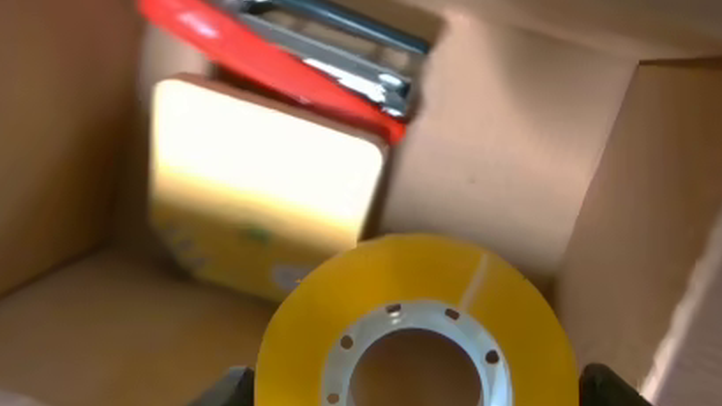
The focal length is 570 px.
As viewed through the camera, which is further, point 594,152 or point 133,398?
point 594,152

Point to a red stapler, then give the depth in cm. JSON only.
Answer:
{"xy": [270, 52], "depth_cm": 20.0}

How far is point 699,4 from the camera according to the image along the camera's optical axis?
0.339ft

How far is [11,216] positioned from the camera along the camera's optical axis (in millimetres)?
189

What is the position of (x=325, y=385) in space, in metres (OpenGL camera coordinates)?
(-0.005, -0.027, -0.085)

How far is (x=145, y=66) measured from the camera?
0.748 ft

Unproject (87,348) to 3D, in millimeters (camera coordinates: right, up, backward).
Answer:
(-85, -45, -185)

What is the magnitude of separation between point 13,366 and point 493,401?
0.148 metres

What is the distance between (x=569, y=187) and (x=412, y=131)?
0.063 m

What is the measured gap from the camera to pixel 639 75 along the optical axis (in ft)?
0.626

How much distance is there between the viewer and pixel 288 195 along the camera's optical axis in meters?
0.204

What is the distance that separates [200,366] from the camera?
0.189 meters

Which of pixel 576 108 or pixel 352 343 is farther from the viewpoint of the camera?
pixel 576 108

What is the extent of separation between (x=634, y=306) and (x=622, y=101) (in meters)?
0.087

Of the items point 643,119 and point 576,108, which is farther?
point 576,108

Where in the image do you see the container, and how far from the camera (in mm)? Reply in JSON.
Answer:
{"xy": [7, 311], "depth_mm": 193}

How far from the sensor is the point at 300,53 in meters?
0.202

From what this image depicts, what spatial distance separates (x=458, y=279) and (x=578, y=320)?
0.118 meters

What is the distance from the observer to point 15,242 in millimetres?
195

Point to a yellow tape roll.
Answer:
(413, 364)
